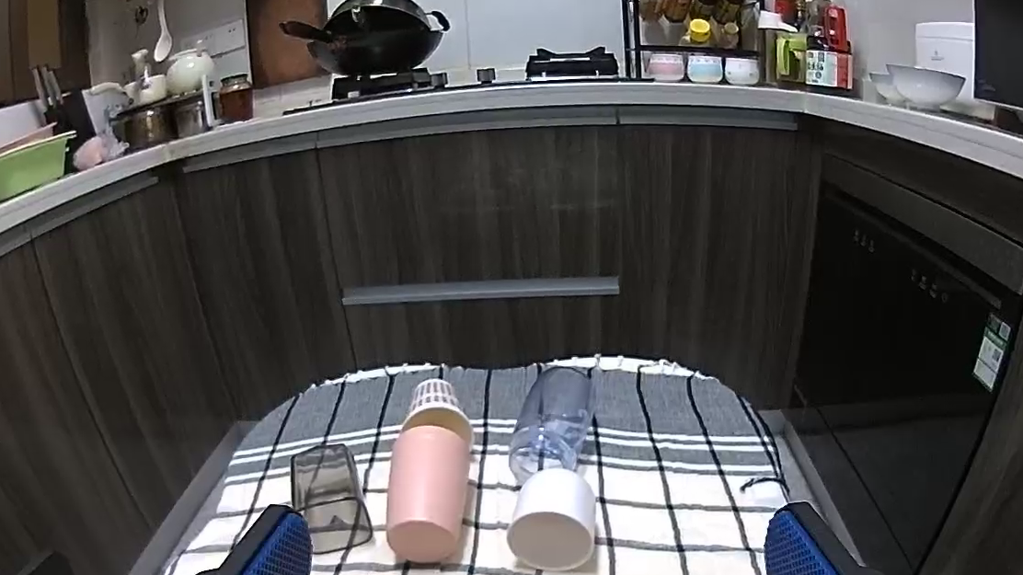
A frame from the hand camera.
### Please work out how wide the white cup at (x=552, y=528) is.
~6.3 cm.

